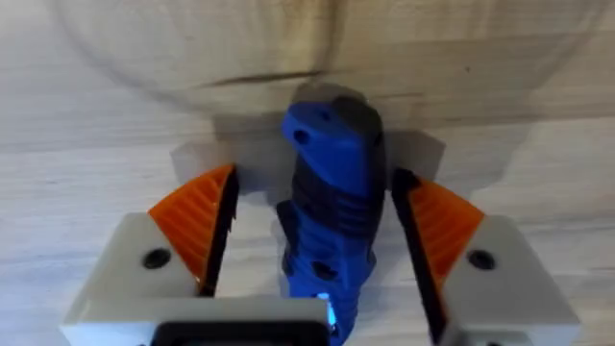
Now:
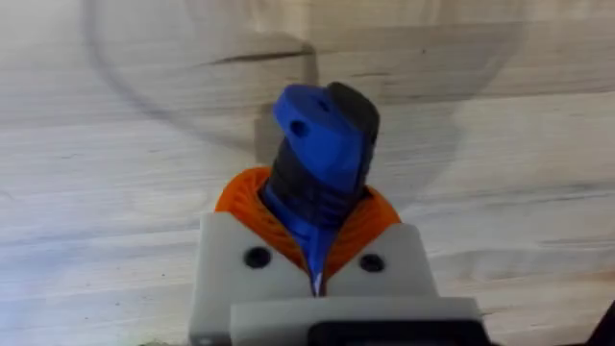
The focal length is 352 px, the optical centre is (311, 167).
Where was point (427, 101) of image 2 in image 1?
[467, 124]
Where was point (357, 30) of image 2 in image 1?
[385, 46]
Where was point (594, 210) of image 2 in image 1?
out of view
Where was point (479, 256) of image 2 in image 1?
hidden
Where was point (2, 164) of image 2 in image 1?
out of view
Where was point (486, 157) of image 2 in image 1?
[535, 183]
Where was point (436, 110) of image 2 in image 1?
[478, 133]
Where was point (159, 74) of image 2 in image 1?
[152, 98]
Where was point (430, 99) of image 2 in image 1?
[472, 122]
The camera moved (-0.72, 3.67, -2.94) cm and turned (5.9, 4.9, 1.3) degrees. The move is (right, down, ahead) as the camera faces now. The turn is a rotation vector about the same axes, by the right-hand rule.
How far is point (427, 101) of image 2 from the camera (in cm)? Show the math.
Match in image 1: (467, 124)
Lens distortion: small
Without the rotation = (467, 124) rotated by (-5.9, -4.9, -1.3) degrees = (431, 158)
Shift in y = 158 − 101 = 57 px
Pixels from centre = 158 − 167 = -9 px
Depth = (focal length × move down − pixels from centre × move ahead) / shift = (352 × 3.67 − (-9) × (-2.94)) / 57 = (1291.84 − 26.46) / 57 = 1265.38 / 57 = 22.2 cm
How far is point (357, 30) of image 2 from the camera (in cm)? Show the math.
Match in image 1: (385, 46)
Lens distortion: small
Without the rotation = (385, 46) rotated by (-5.9, -4.9, -1.3) degrees = (350, 85)
Shift in y = 85 − 30 = 55 px
Pixels from centre = 85 − 167 = -82 px
Depth = (focal length × move down − pixels from centre × move ahead) / shift = (352 × 3.67 − (-82) × (-2.94)) / 55 = (1291.84 − 241.08) / 55 = 1050.76 / 55 = 19.1 cm
